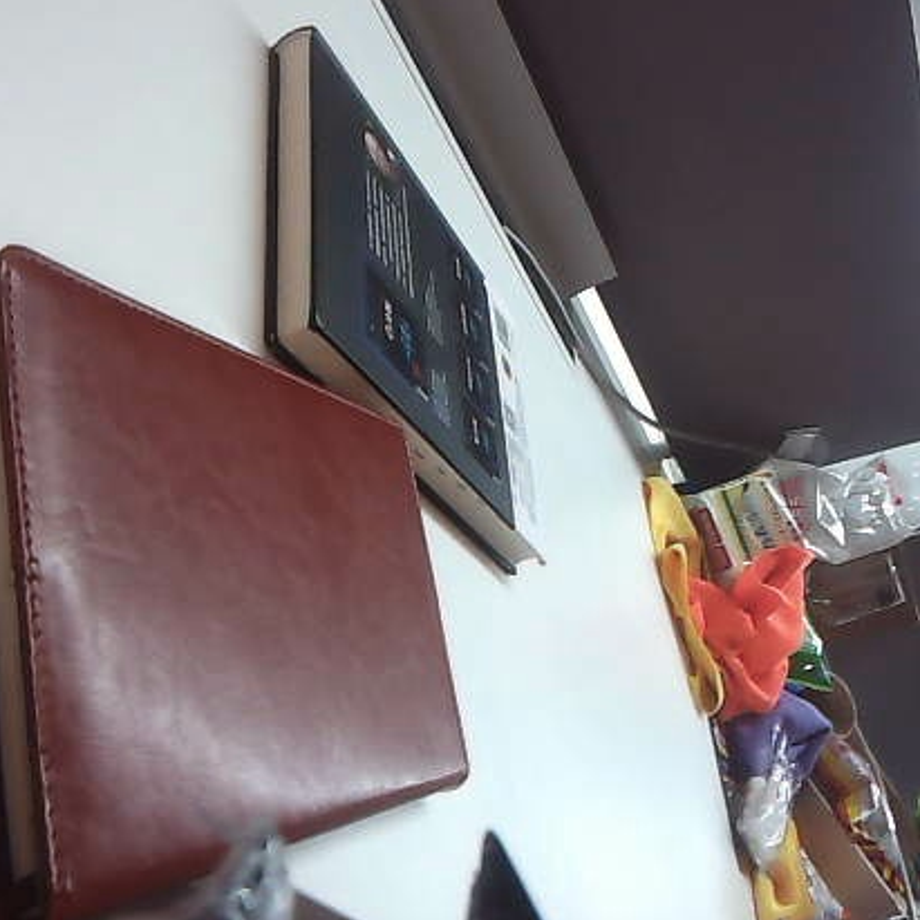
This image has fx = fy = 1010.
An arm moving in from the image's right side grabs the first object it reaches horizontally. Which is it, the black book at 412,323 or the red book at 211,594?
Answer:
the black book
Splitting the image with a vertical line between the red book at 211,594 and the black book at 412,323, is the red book at 211,594 in the right or left part?
Answer:
left
Suppose the image is rotated 180 degrees. Which of the red book at 211,594 or the black book at 412,323 would end up nearer the top edge?
Answer:
the red book
